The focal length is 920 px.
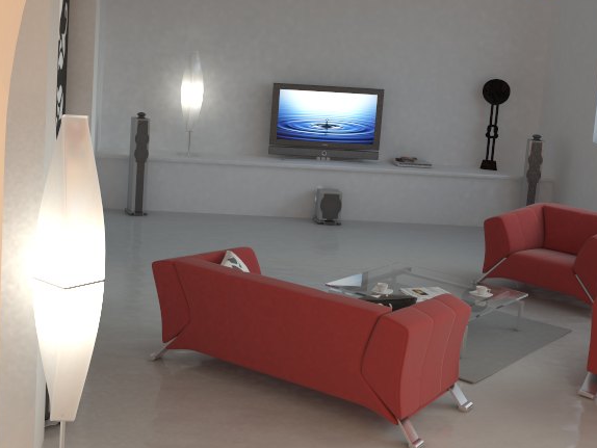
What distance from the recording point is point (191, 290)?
18.8 ft

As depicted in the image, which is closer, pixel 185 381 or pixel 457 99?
pixel 185 381

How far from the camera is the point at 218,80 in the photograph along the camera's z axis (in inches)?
441

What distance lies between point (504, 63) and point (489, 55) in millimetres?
228

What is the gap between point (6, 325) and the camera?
4.30m

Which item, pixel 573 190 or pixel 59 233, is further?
pixel 573 190

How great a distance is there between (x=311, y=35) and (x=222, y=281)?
20.7 ft

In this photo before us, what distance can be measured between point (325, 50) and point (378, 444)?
22.9 ft

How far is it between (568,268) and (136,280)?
144 inches

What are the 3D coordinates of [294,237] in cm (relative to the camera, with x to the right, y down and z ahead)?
(-4, 14, 1003)

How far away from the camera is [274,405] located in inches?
219

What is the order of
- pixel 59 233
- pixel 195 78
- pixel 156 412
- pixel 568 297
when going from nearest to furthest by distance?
pixel 59 233, pixel 156 412, pixel 568 297, pixel 195 78

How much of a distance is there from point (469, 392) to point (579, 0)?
641 centimetres

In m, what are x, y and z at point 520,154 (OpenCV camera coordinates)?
(2.81, -0.90, 11.95)

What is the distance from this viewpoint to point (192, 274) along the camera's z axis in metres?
5.68

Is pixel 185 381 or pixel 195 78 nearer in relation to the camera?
pixel 185 381

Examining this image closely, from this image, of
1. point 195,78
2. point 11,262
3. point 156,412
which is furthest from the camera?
point 195,78

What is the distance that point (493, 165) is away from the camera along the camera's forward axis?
11.7m

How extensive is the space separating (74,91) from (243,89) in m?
4.62

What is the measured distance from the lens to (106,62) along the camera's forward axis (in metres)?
11.0

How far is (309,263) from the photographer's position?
8.97 m

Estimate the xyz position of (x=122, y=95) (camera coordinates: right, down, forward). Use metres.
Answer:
(-2.15, -1.57, 11.07)

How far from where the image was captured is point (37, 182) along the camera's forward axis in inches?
164
